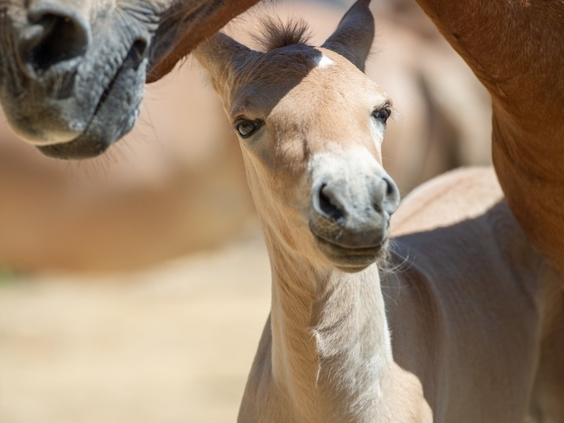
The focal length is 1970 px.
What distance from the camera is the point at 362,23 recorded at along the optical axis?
18.4 ft

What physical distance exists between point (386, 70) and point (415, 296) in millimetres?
7470

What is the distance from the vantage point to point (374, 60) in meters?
6.22

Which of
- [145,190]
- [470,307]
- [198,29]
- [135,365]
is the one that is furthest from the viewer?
[135,365]

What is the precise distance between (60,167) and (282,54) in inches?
253

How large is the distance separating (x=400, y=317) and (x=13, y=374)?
948 cm

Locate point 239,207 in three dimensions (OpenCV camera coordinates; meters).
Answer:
(-0.27, -0.02, 12.39)

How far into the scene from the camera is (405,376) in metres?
5.35

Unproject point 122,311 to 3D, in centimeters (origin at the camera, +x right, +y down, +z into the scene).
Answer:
(-153, 96, 1887)

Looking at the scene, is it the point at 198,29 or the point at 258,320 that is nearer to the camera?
the point at 198,29

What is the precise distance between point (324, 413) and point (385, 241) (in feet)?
3.08

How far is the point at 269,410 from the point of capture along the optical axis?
5275 mm

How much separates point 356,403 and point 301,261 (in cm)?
40

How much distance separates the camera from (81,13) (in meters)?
3.52

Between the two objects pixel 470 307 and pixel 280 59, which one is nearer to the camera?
pixel 280 59

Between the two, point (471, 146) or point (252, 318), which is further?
point (252, 318)

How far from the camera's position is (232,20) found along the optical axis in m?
4.81

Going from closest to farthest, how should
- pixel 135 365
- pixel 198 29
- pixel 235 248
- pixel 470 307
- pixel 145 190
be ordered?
pixel 198 29
pixel 470 307
pixel 145 190
pixel 135 365
pixel 235 248

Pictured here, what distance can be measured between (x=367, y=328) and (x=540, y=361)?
198 cm

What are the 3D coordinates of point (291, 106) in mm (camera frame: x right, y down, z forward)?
(23, -247, 4599)

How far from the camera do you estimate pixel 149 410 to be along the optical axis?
42.9 ft

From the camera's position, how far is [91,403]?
1328cm

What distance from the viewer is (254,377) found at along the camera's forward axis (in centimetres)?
564
